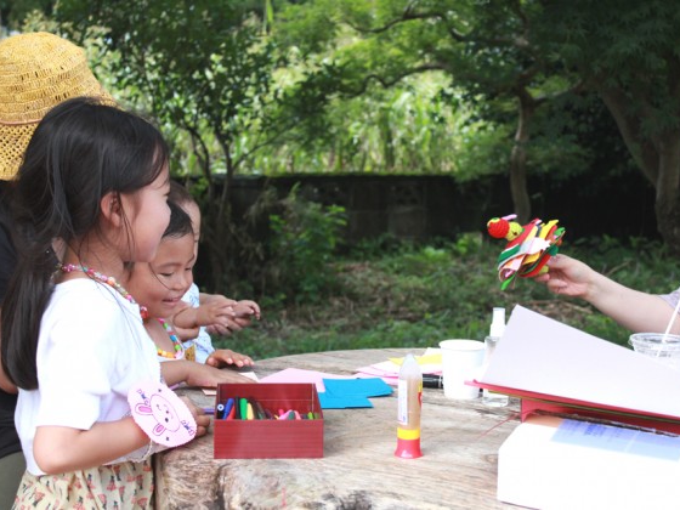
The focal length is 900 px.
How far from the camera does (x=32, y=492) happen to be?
1756mm

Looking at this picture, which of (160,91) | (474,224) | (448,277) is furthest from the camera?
(474,224)

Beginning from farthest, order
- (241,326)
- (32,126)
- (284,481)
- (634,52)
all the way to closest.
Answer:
(634,52), (241,326), (32,126), (284,481)

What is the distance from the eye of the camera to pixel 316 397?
1851 millimetres

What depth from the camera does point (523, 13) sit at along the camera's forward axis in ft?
19.1

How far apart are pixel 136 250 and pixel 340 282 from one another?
498cm

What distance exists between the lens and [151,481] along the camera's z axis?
185 centimetres

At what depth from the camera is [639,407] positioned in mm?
1520

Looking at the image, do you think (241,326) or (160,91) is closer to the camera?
(241,326)

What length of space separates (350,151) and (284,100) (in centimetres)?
237

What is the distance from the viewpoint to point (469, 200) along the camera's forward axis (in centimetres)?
874

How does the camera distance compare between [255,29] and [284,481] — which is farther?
[255,29]

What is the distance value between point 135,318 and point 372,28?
5.37 metres

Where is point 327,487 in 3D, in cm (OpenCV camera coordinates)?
(-2, 41, 157)

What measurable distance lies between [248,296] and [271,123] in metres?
1.24

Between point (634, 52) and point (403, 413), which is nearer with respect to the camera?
point (403, 413)

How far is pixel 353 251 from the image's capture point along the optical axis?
8022mm

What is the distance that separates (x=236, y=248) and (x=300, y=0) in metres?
2.12

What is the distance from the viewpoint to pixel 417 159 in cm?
908

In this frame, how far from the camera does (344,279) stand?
22.7 ft

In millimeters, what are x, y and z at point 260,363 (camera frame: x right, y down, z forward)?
(-220, 301, 2496)

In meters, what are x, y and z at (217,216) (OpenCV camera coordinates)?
(-0.87, -0.27, 6.47)

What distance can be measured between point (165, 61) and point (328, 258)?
6.28ft
